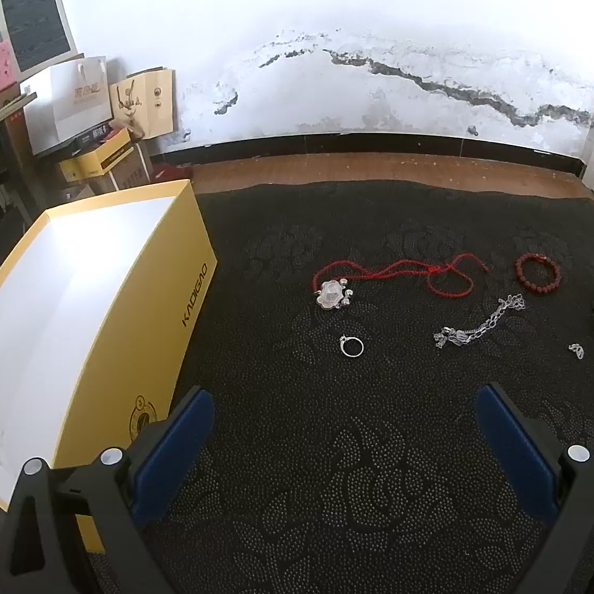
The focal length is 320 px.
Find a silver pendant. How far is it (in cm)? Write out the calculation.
Pixel: (333, 294)
Opposite edges: (317, 296), (352, 291)
Apparent span = sqrt((352 - 317)^2 + (296 - 291)^2) = 35 px
Physical span: about 3.4 cm
Distance = focal length * physical span / apparent span = 320 * 3.4 / 35 = 31.1 cm
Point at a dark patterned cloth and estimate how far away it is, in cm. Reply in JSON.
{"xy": [347, 492], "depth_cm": 19.3}
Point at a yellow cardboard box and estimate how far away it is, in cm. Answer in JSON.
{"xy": [72, 347], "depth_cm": 26.3}
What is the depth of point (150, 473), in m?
0.063
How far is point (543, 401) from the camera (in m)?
0.227
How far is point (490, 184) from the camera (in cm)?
132.3
